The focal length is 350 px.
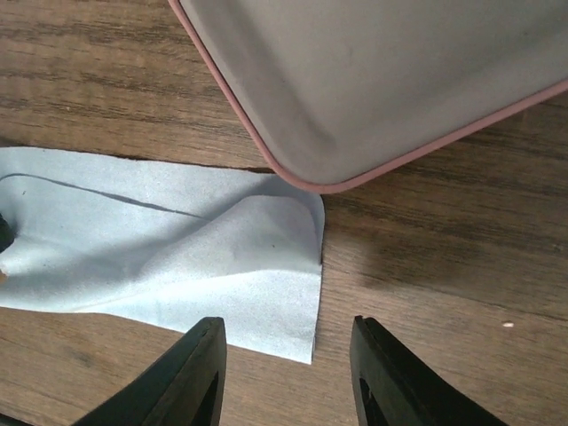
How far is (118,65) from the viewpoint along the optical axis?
99 millimetres

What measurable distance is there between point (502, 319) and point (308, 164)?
2.96 inches

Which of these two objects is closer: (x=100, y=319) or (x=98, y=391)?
(x=100, y=319)

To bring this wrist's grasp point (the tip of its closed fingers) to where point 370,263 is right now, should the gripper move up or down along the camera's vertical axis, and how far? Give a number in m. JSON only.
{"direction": "up", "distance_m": 0.019}

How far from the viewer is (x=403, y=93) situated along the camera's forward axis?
8.0 centimetres

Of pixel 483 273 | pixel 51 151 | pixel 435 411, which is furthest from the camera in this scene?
pixel 51 151

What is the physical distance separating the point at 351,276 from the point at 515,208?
4.8 centimetres

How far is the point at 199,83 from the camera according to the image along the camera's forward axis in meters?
0.095

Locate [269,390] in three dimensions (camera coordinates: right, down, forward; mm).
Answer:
(-5, 74, 144)

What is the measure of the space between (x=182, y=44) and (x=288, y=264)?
2.74 inches

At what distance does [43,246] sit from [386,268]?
13.5 centimetres

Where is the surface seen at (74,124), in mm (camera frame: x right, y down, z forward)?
(-68, -29, 112)

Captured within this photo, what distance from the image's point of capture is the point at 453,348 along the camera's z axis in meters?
0.110

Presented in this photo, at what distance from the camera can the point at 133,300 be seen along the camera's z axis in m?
0.136

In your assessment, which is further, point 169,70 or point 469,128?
point 169,70

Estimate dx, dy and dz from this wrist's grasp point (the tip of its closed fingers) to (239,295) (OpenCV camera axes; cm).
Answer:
(-1.7, -0.5, 2.7)

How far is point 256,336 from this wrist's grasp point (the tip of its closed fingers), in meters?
0.037

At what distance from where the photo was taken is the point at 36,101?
0.368 feet

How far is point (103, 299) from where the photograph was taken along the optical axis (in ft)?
0.444

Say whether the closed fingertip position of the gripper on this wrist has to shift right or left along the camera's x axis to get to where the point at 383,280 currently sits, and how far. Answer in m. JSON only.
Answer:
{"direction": "right", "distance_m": 0.030}

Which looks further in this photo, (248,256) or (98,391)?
(98,391)

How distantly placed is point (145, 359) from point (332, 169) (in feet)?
0.433

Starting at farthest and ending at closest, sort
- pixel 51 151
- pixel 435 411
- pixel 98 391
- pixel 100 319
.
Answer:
pixel 98 391, pixel 100 319, pixel 51 151, pixel 435 411

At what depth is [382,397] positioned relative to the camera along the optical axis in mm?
74

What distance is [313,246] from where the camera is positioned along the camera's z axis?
10.6cm

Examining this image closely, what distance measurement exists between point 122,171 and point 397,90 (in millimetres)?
88

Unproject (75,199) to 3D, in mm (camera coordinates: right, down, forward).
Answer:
(-76, -5, 126)
